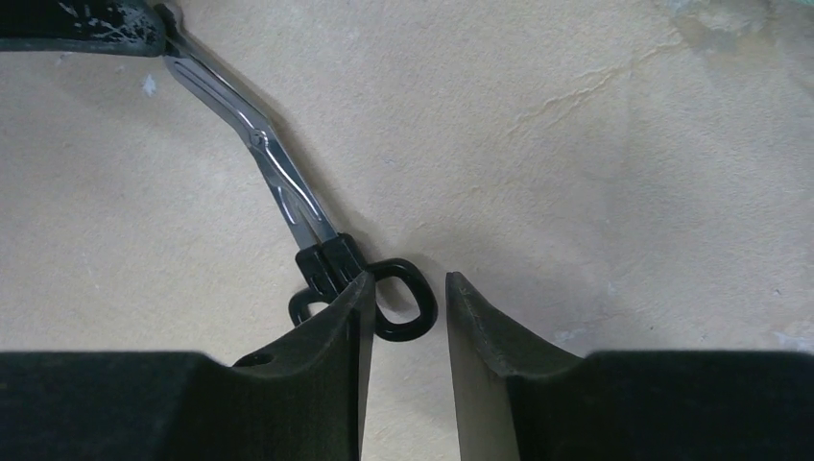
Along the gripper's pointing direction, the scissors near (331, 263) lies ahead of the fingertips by 11 mm.
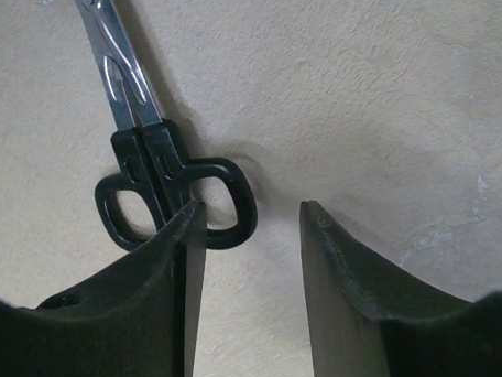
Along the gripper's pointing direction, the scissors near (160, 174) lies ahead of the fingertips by 17 mm.
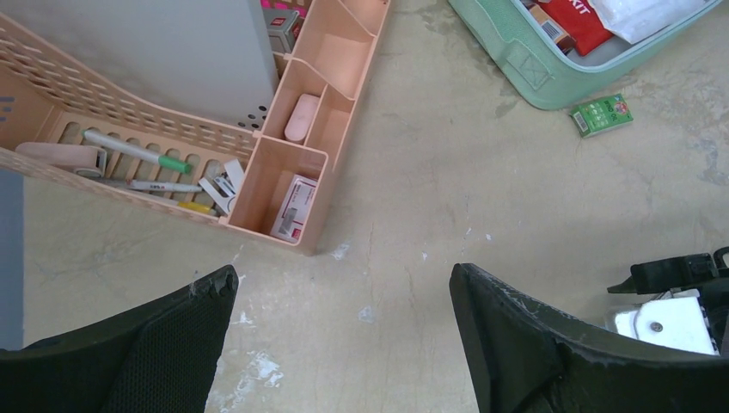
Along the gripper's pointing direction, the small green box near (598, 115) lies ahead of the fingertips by 267 mm.
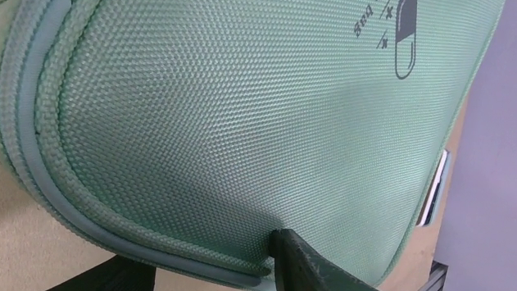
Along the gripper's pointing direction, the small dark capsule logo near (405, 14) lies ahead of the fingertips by 96 mm.
